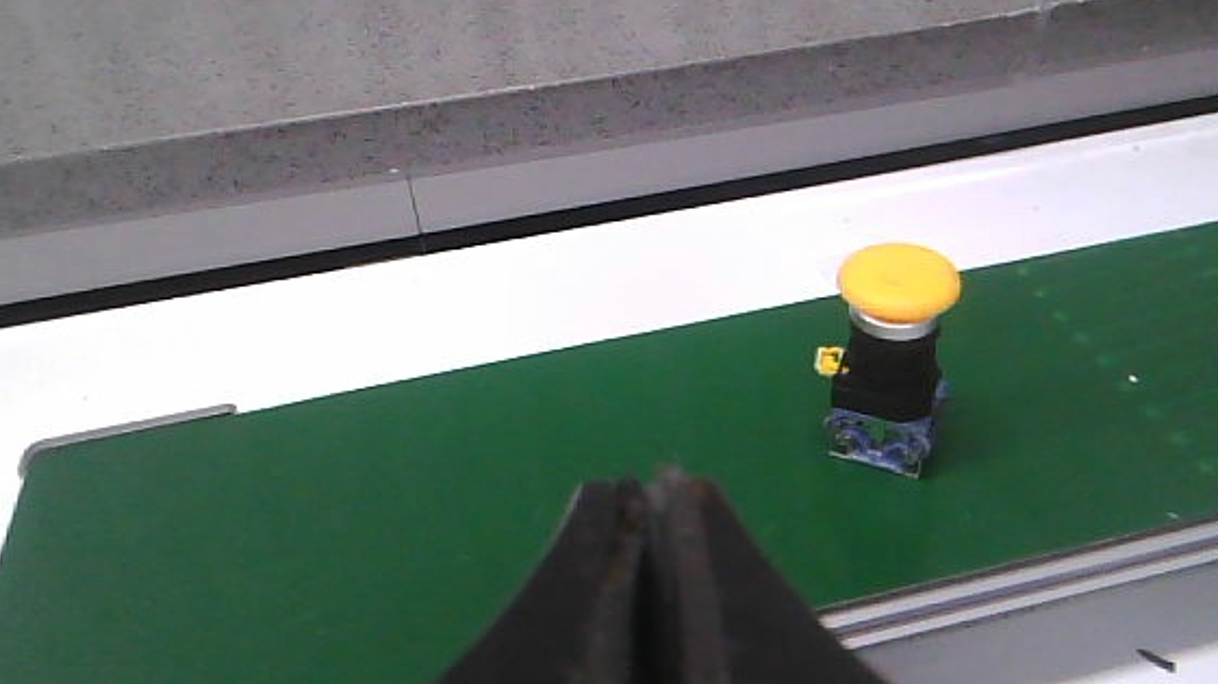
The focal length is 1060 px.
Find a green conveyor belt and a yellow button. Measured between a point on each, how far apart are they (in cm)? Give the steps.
Green conveyor belt: at (216, 587), depth: about 34.7 cm
Yellow button: at (899, 283), depth: about 32.4 cm
Gap in the image plane: about 23.7 cm
Depth gap = 34.7 - 32.4 = 2.3 cm
Total distance = sqrt(gap in the image plane^2 + depth gap^2) = sqrt(23.7^2 + 2.3^2) = 23.8 cm
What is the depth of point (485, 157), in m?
0.59
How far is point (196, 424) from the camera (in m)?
0.41
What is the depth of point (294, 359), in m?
0.55
